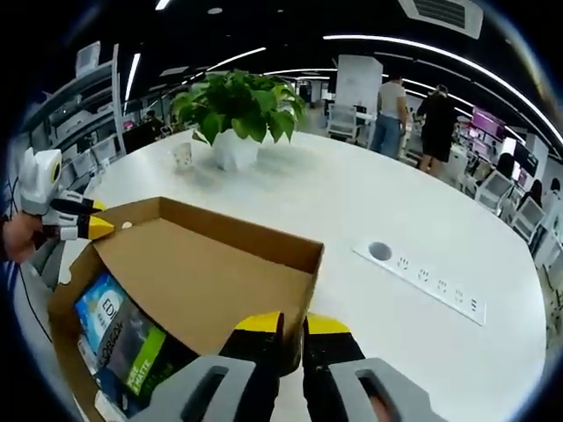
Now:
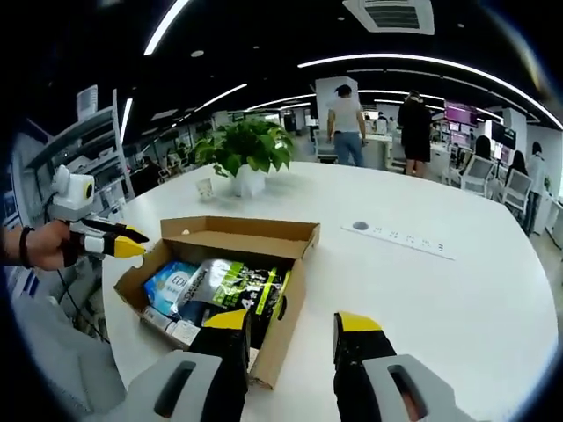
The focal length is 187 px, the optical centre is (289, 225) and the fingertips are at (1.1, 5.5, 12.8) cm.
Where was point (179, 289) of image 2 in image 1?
[107, 322]
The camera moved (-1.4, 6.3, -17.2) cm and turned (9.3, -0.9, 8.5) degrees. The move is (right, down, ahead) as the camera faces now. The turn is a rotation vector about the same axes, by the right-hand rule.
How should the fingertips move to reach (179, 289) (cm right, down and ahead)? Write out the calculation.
In image 1: (107, 322)
Lens distortion: too large to triangulate
Depth by eye ≈ 27.5 cm
Right of the camera ≈ -19.6 cm
Down from the camera ≈ 11.3 cm
Offset = (right, down, depth) − fingertips = (-19.6, 11.3, 27.5) − (1.1, 5.5, 12.8) = (-20.7, 5.8, 14.7) cm
Between the fingers? no
